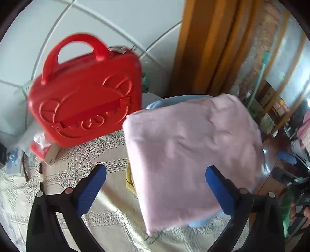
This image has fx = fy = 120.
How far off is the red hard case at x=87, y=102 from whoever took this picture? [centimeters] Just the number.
23.7
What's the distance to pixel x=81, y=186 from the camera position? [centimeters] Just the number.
6.5
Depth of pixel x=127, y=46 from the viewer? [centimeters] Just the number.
42.9
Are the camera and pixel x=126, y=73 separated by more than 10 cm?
yep
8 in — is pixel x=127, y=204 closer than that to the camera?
nope
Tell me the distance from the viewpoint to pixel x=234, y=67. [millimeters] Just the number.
540
